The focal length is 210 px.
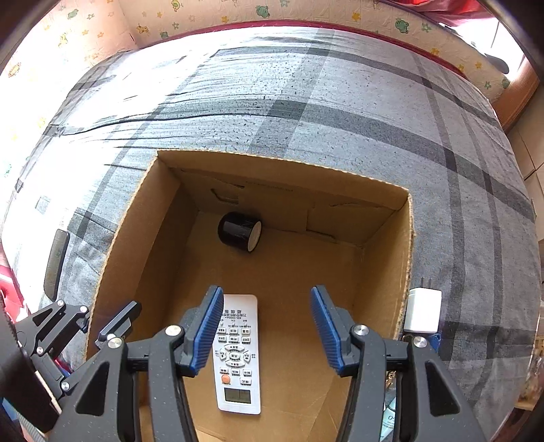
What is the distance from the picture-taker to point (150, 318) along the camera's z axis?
19.4 centimetres

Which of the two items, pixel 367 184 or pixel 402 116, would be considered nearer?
pixel 367 184

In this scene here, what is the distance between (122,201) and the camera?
11.44 inches

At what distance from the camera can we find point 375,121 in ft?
0.934

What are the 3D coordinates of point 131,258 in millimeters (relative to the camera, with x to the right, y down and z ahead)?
(-119, 19, 154)

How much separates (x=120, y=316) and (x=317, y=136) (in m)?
0.326

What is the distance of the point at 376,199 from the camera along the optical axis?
135 millimetres

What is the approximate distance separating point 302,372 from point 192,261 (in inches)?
7.02

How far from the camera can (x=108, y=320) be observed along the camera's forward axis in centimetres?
13.2

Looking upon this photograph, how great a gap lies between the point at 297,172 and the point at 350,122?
0.760 feet

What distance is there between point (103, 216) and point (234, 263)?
10.56 inches

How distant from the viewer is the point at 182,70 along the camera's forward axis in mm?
423

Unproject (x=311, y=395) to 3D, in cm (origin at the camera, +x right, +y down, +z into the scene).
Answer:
(4.6, 17.0, 17.3)

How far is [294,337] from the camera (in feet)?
0.654

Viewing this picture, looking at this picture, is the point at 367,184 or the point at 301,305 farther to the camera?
the point at 301,305

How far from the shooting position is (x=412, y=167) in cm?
25.0

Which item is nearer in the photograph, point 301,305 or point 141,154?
point 301,305
